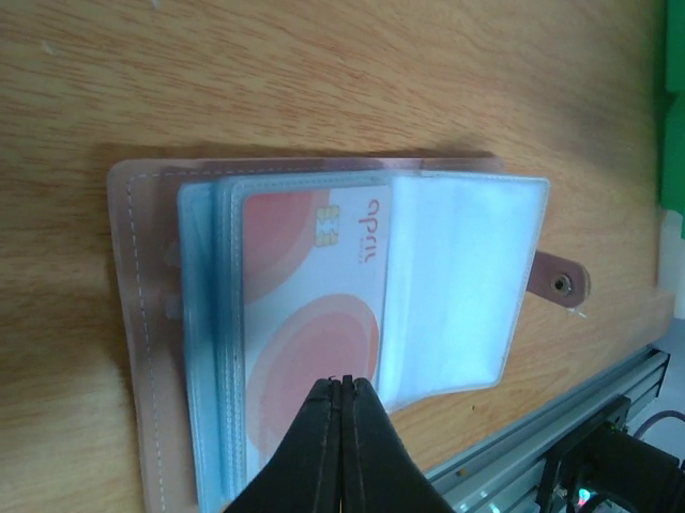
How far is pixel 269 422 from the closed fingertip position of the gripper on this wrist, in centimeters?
3.5

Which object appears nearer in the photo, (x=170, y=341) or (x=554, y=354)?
(x=170, y=341)

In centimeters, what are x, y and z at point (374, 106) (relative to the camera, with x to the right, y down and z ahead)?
(1.1, -4.7, 13.4)

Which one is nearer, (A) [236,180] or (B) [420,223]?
(A) [236,180]

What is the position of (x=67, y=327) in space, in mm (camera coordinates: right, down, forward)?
(-60, 16, 92)

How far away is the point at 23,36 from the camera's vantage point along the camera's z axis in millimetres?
76

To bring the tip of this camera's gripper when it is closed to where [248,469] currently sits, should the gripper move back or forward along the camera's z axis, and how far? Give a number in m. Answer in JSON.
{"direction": "forward", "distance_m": 0.023}

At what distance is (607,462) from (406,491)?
1.388 feet

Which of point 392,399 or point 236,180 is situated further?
point 392,399

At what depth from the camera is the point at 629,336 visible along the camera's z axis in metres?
0.431

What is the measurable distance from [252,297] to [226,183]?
0.096 ft

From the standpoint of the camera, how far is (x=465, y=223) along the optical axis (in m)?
0.153

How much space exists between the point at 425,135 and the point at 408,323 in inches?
2.73

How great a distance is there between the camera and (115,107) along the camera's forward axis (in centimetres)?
8.8

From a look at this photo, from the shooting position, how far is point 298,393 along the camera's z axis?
0.125 metres

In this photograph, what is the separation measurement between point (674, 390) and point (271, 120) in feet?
2.462

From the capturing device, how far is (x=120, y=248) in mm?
94

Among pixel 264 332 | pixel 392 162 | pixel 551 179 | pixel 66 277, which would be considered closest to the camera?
pixel 66 277

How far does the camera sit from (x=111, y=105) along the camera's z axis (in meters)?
0.088

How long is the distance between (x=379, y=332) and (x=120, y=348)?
3.16 inches

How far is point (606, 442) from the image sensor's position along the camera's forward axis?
1.241ft

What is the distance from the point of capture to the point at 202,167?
3.97 inches

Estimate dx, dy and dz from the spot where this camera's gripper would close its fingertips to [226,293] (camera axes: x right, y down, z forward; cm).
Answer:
(-2.8, -2.4, 0.5)

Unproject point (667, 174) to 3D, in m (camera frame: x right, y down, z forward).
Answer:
(0.276, -0.066, 0.349)

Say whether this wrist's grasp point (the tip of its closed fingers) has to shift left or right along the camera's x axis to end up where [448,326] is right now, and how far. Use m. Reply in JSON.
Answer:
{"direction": "right", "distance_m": 0.042}

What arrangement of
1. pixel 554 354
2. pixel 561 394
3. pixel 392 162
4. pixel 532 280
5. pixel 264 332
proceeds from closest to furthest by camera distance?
pixel 264 332 < pixel 392 162 < pixel 532 280 < pixel 554 354 < pixel 561 394

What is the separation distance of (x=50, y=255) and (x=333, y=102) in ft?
0.272
